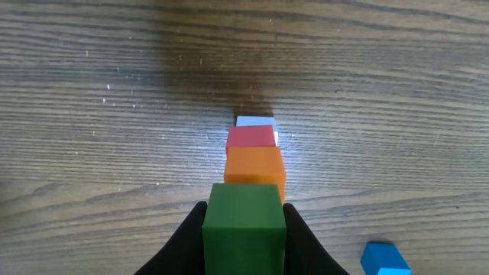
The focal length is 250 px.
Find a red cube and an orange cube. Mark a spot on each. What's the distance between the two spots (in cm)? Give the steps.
Red cube: pixel (250, 137), depth ~ 13.6 cm
Orange cube: pixel (256, 165), depth ~ 11.1 cm
Gap across the image ~ 1.3 cm
Depth gap = 13.6 - 11.1 = 2.5 cm
Straight-line distance = sqrt(gap across the image**2 + depth gap**2) = sqrt(1.3**2 + 2.5**2) = 2.8 cm
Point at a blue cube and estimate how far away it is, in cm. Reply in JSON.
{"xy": [385, 258], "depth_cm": 20.9}
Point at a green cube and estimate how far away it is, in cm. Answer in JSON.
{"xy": [244, 224], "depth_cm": 7.8}
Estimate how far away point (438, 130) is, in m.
0.176
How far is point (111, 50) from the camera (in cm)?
15.7
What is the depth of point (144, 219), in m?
0.215
